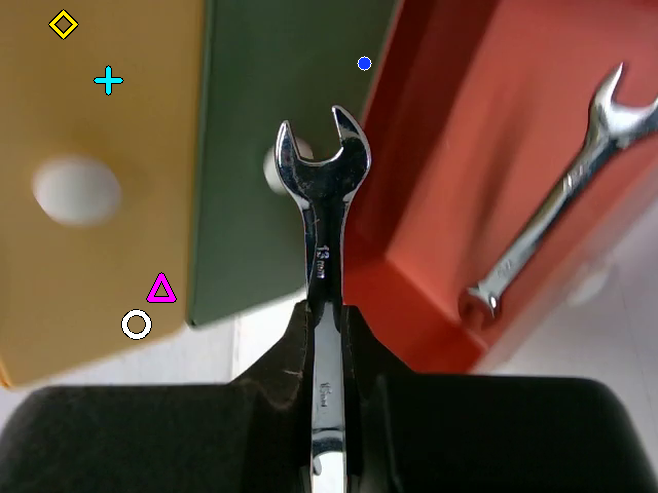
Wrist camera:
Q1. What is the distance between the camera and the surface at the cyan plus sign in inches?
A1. 3.9 in

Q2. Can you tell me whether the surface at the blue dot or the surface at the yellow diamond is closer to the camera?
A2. the surface at the yellow diamond

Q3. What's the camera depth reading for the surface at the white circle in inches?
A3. 6.2 in

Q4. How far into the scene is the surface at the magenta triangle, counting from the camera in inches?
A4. 6.1 in

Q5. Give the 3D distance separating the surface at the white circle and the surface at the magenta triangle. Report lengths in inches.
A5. 0.7 in

